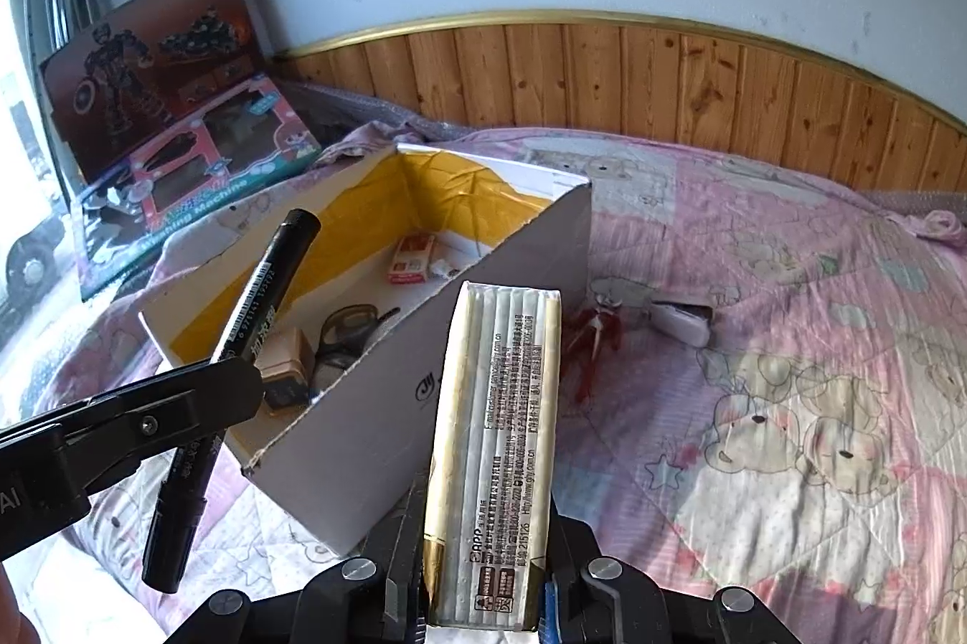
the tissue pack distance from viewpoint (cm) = 8.6
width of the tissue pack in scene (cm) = 2.4
